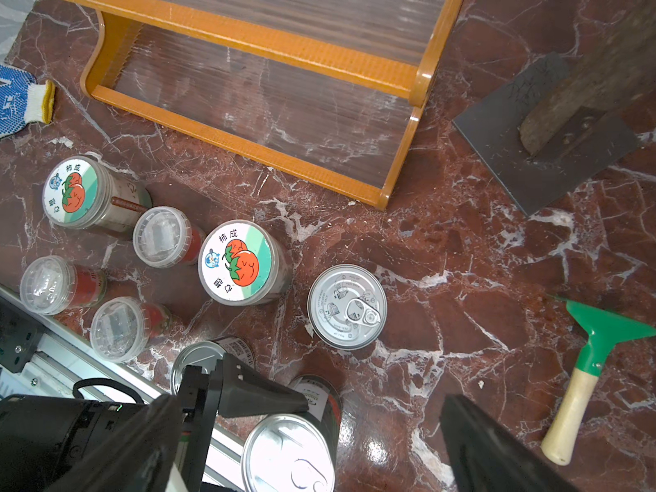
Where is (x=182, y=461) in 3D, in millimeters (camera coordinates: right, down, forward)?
(-94, 130, 172)

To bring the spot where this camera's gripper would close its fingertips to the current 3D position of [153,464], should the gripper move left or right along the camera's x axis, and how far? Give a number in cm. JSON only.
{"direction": "left", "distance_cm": 4.6}

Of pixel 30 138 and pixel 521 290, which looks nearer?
pixel 521 290

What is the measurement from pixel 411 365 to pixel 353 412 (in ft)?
0.279

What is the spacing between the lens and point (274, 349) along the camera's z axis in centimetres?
34.6

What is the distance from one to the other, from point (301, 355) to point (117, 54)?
52.4 cm

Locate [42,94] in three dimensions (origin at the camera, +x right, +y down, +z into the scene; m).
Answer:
(-0.489, -0.241, 0.440)

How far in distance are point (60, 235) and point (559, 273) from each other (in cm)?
68.4

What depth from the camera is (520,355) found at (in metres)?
0.319

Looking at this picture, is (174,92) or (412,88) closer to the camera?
(412,88)

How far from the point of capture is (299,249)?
14.27 inches

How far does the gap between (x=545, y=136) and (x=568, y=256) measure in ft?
0.416

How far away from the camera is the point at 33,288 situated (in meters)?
0.321

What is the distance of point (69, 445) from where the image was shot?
156 millimetres

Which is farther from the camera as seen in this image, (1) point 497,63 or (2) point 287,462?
(1) point 497,63

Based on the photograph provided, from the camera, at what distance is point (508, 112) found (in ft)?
1.177

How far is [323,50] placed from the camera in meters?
0.221

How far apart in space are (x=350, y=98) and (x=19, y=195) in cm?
55.6

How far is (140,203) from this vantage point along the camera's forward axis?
372 millimetres

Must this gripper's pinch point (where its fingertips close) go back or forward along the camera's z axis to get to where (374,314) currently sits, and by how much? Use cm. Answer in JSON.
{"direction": "forward", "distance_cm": 16.9}

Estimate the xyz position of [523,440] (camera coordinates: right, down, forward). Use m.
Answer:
(0.205, 0.191, 0.305)

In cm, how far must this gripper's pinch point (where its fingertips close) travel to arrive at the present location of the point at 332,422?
19.4

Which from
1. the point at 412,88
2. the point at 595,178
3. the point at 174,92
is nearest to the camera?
the point at 412,88

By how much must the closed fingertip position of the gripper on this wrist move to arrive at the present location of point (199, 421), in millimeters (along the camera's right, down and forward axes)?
(-80, 57, 83)

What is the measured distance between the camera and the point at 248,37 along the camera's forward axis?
23.0 cm

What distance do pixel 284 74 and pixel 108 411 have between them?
0.415m

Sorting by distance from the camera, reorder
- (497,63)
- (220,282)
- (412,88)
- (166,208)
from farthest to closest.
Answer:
(497,63) > (166,208) > (220,282) > (412,88)
